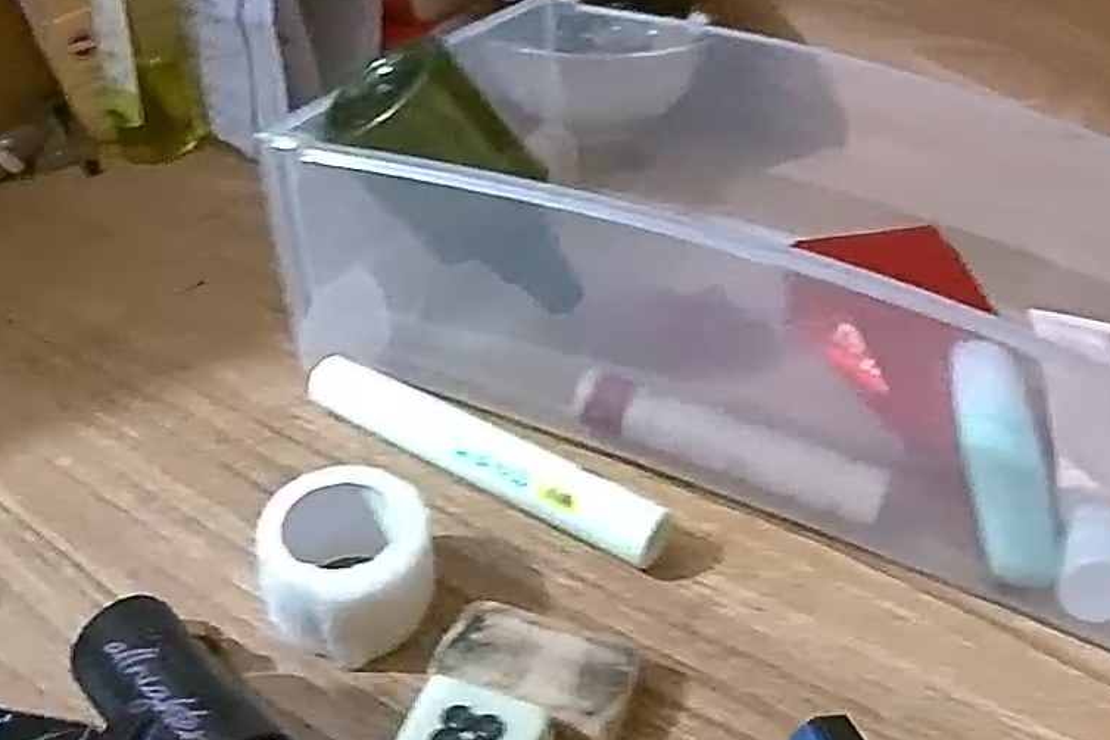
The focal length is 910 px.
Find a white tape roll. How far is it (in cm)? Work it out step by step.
Location: (340, 537)
Opposite edges: (345, 467), (345, 667)
Apparent span = 667 − 467 = 200 px
Actual span ≈ 4.4 cm
Distance = focal length × actual span ÷ apparent span = 910 × 4.4 ÷ 200 = 20.0 cm
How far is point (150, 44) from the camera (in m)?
0.369
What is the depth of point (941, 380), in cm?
16.6
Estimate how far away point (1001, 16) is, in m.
0.299
